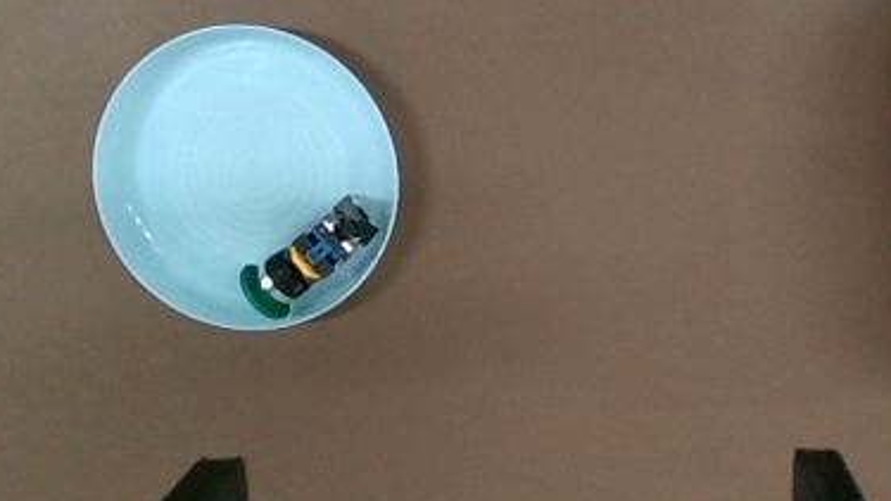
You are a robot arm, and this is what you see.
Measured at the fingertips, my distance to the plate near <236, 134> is 45 centimeters.
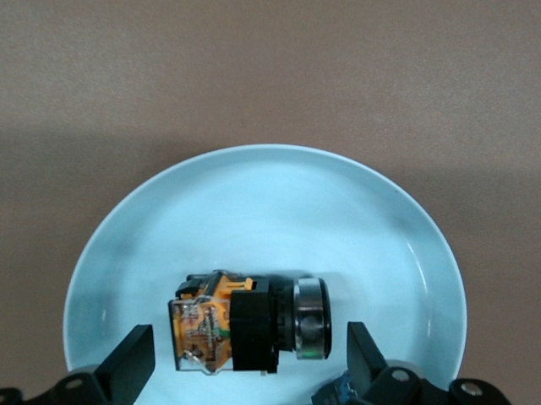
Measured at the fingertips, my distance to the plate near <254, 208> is 6 centimeters.
